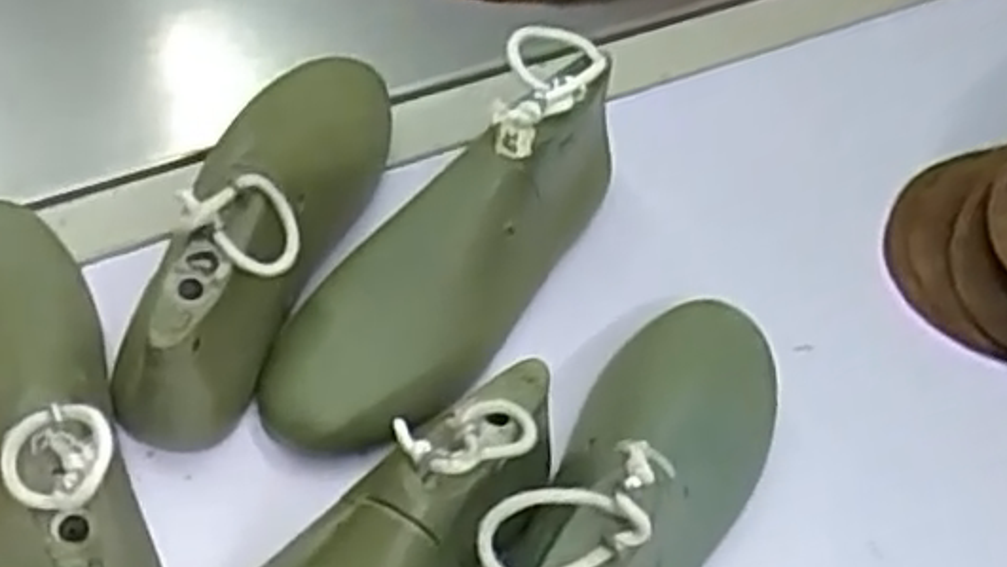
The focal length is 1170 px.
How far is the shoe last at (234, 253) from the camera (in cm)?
54.6
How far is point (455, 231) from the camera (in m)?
0.50
